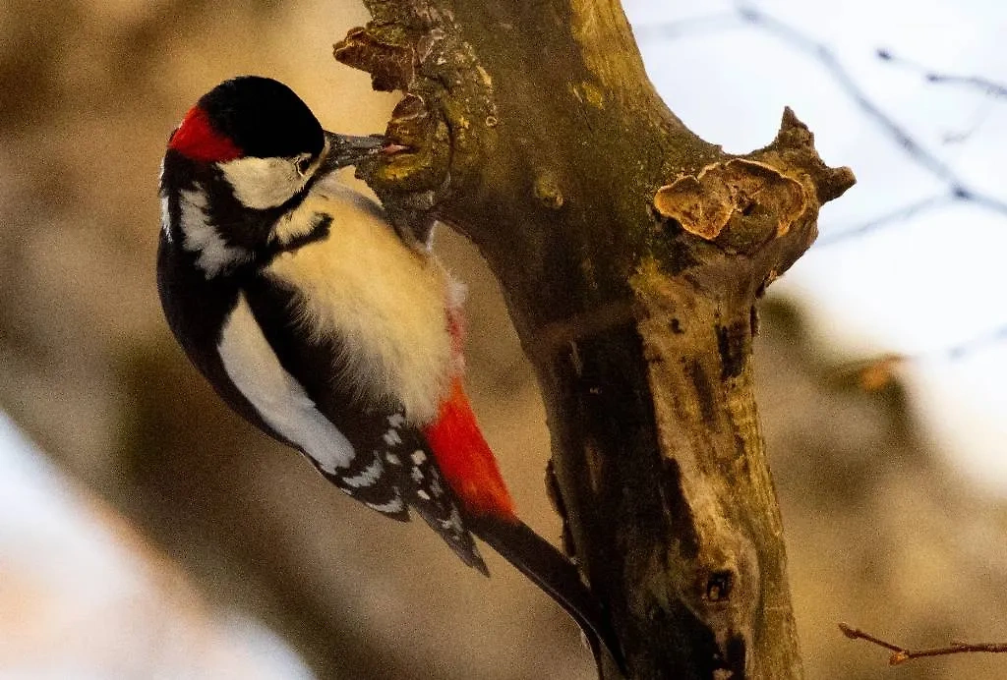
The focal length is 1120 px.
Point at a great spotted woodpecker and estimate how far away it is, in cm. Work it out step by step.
Pixel: (334, 326)
Edges: (185, 117), (617, 655)
Size in the image = sqrt((617 - 185)^2 + (655 - 117)^2) = 690 px
Actual size: about 21.5 cm
Depth = focal length * actual size / size in the image = 1120 * 21.5 / 690 = 34.9 cm
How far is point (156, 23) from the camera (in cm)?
44.7
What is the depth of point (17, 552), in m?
0.431
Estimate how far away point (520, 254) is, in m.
0.328
